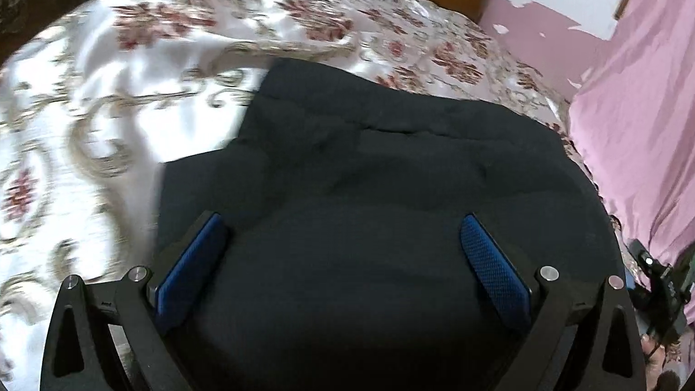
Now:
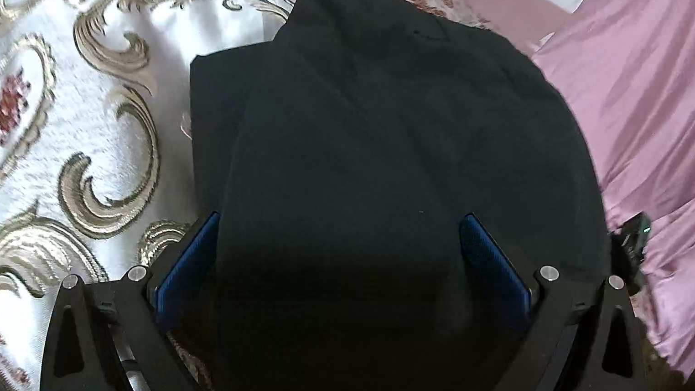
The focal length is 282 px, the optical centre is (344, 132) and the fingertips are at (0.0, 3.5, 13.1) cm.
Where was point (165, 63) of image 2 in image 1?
[142, 166]
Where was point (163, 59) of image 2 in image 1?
[142, 163]
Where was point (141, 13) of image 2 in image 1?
[129, 116]
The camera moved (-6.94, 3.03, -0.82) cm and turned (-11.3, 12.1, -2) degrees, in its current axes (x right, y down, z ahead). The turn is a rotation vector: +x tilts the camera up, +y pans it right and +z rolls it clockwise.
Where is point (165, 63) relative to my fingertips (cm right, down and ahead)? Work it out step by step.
In image 1: (142, 166)
Lens distortion: too large to triangulate
Depth by eye ≈ 13.9 cm
Right of the camera ≈ -10.6 cm
Down from the camera ≈ -4.1 cm
From the fingertips = (right, down, depth) - fingertips = (-10.6, -4.1, 13.9) - (0.0, 3.5, 13.1) = (-10.6, -7.6, 0.8) cm
Between the fingers? no
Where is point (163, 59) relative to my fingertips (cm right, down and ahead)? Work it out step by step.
In image 1: (142, 163)
Lens distortion: too large to triangulate
Depth by eye ≈ 13.9 cm
Right of the camera ≈ -10.8 cm
Down from the camera ≈ -4.4 cm
From the fingertips = (right, down, depth) - fingertips = (-10.8, -4.4, 13.9) - (0.0, 3.5, 13.1) = (-10.8, -7.9, 0.8) cm
Between the fingers? no
